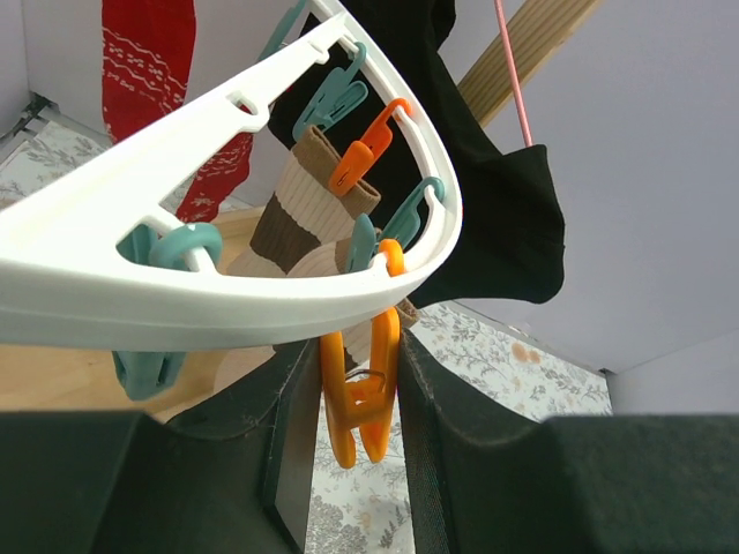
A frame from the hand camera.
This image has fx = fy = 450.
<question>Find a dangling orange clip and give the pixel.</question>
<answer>(367, 398)</answer>
